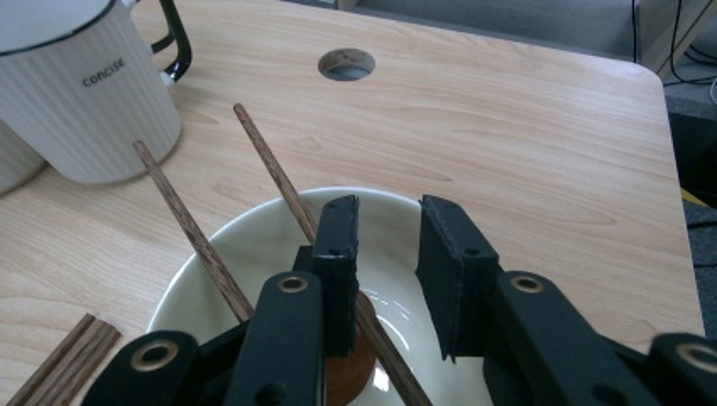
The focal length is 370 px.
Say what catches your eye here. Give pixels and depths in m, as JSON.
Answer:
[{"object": "brown spoon", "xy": [352, 373], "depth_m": 0.125}, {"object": "white bowl", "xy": [254, 246], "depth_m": 0.147}]

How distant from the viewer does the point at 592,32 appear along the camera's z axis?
1.424 metres

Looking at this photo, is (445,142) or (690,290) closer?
(690,290)

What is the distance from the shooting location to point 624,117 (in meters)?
0.269

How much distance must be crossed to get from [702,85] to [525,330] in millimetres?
1664

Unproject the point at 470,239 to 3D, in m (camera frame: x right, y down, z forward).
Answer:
(0.025, 0.008, 0.081)

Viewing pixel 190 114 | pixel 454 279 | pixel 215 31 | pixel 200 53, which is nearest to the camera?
pixel 454 279

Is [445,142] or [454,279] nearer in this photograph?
[454,279]

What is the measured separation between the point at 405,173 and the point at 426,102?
0.076m

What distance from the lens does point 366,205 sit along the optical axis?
14.9cm

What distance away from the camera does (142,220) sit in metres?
0.224

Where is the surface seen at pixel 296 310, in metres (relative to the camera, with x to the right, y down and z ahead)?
(-0.010, 0.018, 0.063)

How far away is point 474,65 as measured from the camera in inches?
12.28

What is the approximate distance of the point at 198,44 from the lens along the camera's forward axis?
1.119 ft

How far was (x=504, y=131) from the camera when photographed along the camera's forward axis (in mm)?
263

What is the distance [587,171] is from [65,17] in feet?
1.118

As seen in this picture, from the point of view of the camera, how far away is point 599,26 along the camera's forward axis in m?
1.448

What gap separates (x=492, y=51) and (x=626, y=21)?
1606 mm
